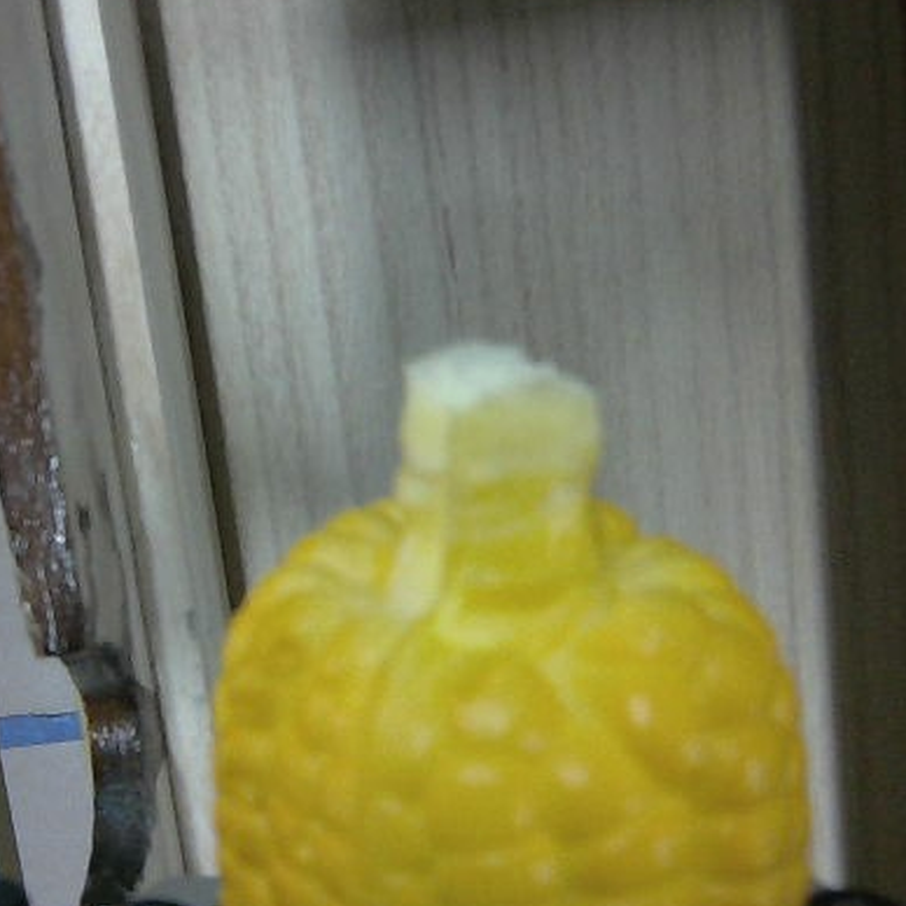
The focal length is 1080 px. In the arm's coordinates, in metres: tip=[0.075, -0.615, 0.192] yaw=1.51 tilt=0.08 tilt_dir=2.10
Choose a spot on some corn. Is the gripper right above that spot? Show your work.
Corn: pixel (512, 755)
Going straight down, the gripper lands at: (373, 554)
Offset right in the picture ≈ -0.004 m
Offset up in the picture ≈ 0.034 m, after correcting for the viewing angle (in raw pixels, the point is below the landing spot)
Picture right, in the arm's axes = (cos(yaw), sin(yaw)) = (cos(1.51), sin(1.51)) = (0.061, 0.998)
Picture up, in the arm's axes = (-sin(yaw), cos(yaw)) = (-0.998, 0.061)
Move = offset right * picture right + offset up * picture up = -0.004 * (0.061, 0.998) + 0.034 * (-0.998, 0.061) = (-0.034, -0.002) m
New position = tip + move = (0.075, -0.615) + (-0.034, -0.002) = (0.041, -0.617) m
Length of the move = sqrt((-0.034)^2 + (-0.002)^2) = 0.034 m
Lined up (within 0.02 m)? 0.034 >= 0.02, so no
